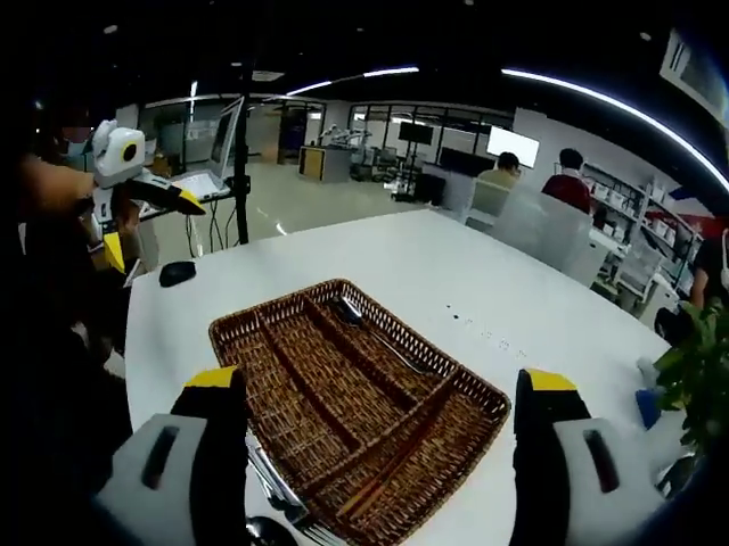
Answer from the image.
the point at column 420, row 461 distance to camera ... 21 centimetres
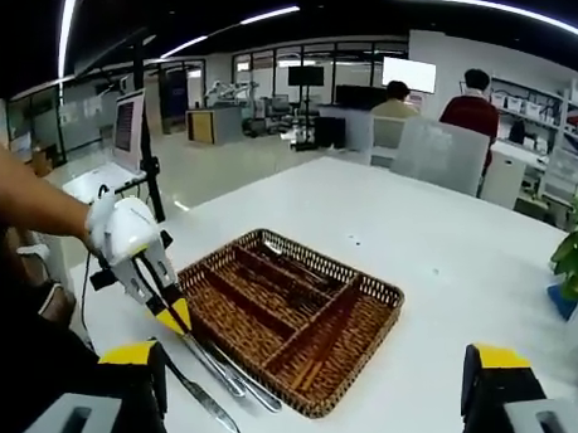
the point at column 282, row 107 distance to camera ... 576 centimetres
